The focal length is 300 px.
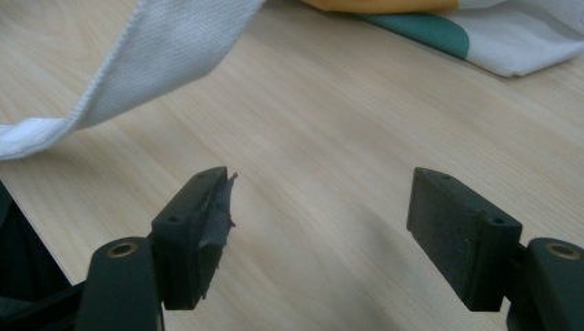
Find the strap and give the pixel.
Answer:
(152, 55)

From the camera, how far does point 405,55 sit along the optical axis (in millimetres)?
169

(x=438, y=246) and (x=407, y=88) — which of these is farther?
(x=407, y=88)

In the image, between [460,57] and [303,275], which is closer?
[303,275]

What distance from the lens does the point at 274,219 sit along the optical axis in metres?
0.126

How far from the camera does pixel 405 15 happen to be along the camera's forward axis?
0.174 meters

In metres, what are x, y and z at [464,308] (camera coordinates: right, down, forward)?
(0.065, 0.053, 0.111)

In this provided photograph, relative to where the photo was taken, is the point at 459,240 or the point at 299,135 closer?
the point at 459,240

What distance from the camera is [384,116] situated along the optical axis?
0.149 metres

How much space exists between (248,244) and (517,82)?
16.5 centimetres

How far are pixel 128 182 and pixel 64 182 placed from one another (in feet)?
0.095

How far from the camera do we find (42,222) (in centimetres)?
12.4

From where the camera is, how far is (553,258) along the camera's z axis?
5.8cm

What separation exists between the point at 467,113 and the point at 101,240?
7.05 inches

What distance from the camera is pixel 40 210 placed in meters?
0.126

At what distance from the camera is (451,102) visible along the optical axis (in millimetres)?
154

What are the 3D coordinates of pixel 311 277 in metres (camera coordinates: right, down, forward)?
(0.008, 0.044, 0.116)

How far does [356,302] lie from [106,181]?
0.117 meters
